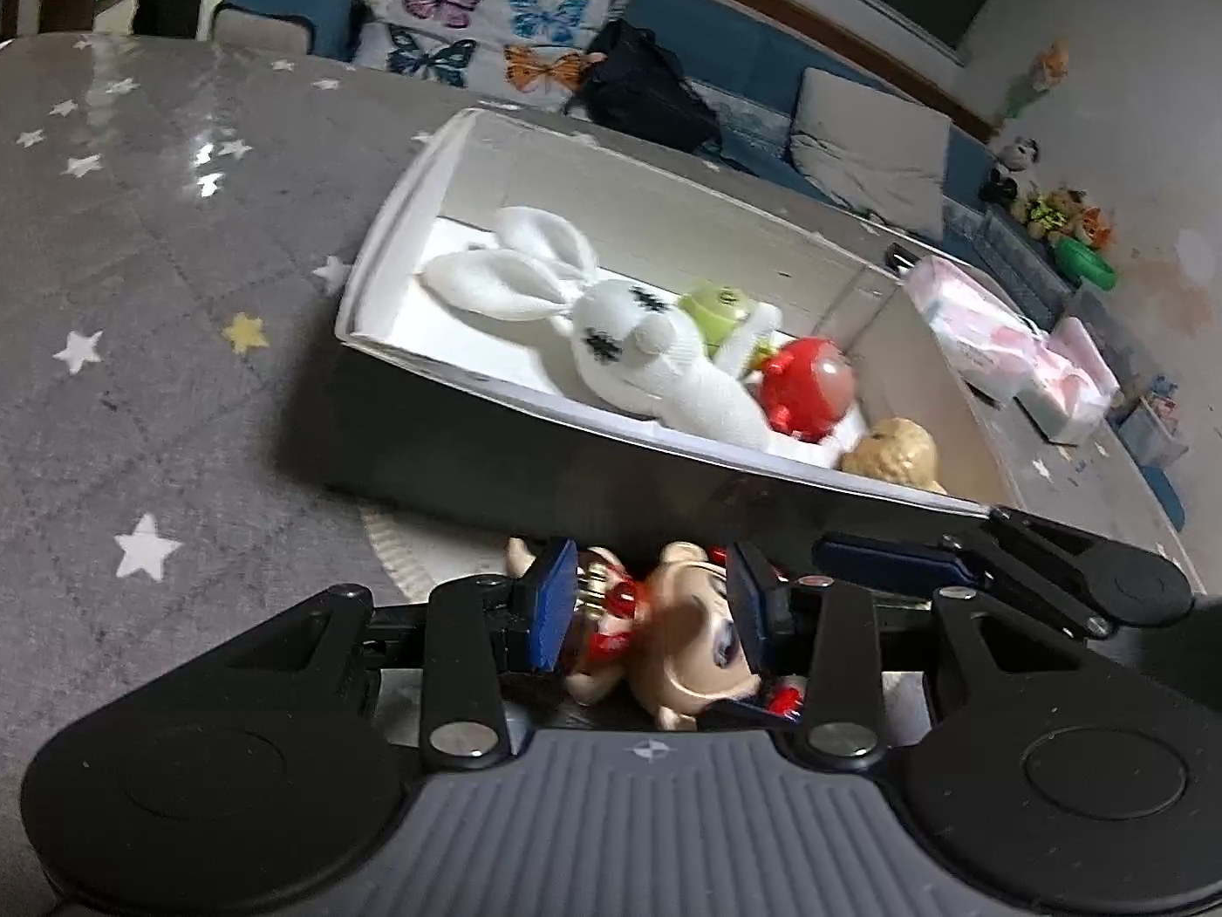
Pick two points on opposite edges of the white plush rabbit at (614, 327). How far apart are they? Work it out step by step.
Physical size ≈ 14.5 cm
Edge pixels: (486, 249), (767, 422)
Size in pixels = √((767 − 486)² + (422 − 249)²) = 330 px
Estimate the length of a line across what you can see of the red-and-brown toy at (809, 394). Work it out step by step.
Physical size ≈ 4.5 cm
Edge pixels: (777, 351), (833, 426)
Size in pixels = √((833 − 777)² + (426 − 351)²) = 94 px
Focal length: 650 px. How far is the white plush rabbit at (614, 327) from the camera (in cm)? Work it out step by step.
Depth = focal length × physical size / size in pixels = 650 × 14.5 / 330 = 28.6 cm
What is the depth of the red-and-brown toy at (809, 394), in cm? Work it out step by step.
Depth = focal length × physical size / size in pixels = 650 × 4.5 / 94 = 31.1 cm
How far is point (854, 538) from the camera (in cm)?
22.2
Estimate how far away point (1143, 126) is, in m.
1.742
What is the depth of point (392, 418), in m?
0.178
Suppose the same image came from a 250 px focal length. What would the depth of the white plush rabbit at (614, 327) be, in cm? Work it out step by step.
Depth = focal length × physical size / size in pixels = 250 × 14.5 / 330 = 11.0 cm
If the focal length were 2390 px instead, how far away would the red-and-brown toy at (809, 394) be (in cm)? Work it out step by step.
Depth = focal length × physical size / size in pixels = 2390 × 4.5 / 94 = 114.4 cm
